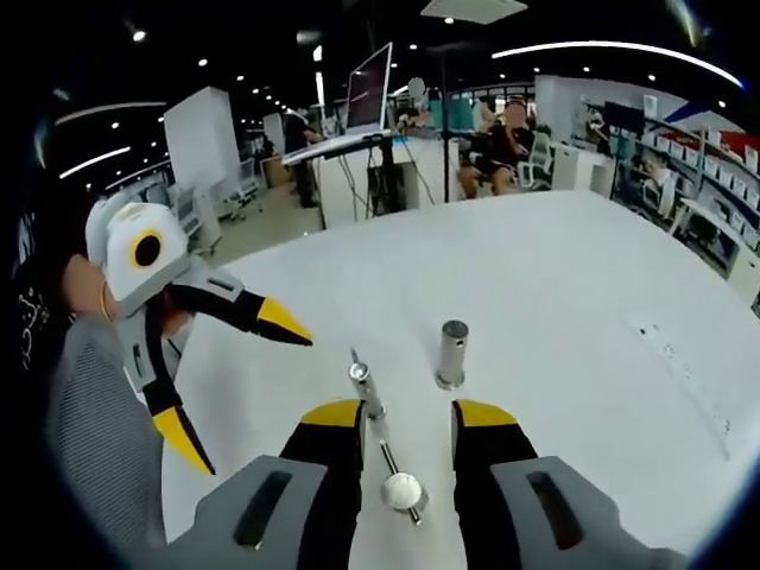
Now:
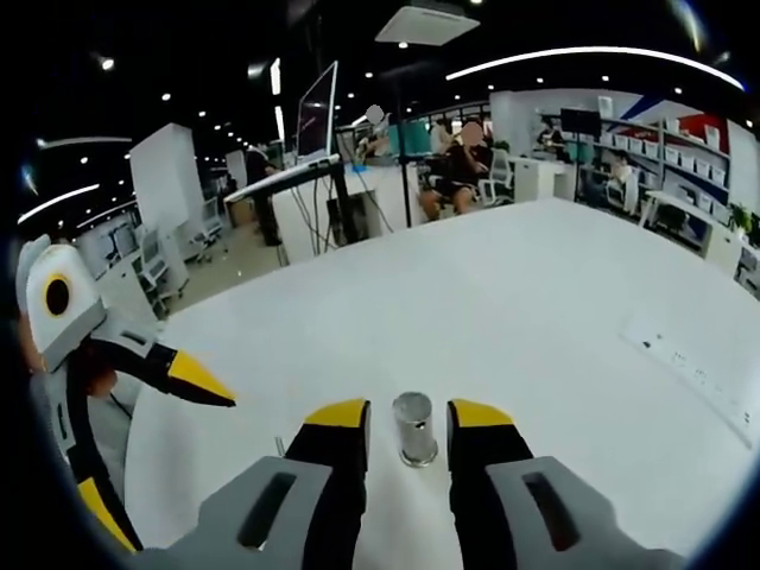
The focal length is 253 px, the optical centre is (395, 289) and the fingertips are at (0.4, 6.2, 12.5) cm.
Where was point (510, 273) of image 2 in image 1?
[535, 253]
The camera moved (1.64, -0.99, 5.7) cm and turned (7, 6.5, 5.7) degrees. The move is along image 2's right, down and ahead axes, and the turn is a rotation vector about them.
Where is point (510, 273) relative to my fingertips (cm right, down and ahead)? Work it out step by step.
Same point in image 1: (535, 253)
Lens distortion: too large to triangulate
Depth: about 32.8 cm
Right of the camera: about 16.0 cm
Down from the camera: about -2.3 cm
Offset = (right, down, depth) - fingertips = (16.0, -2.3, 32.8) - (0.4, 6.2, 12.5) = (15.6, -8.5, 20.3) cm
Would the fingertips close on that exact spot? no
